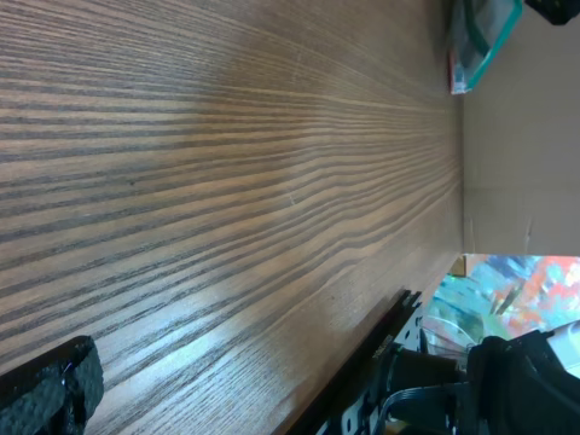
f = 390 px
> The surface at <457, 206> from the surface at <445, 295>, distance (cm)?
Roughly 170.1cm.
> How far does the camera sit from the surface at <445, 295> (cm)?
Its depth is about 225.1cm.
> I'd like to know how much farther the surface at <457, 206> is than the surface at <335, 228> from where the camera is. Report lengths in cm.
My estimate is 40.2cm.
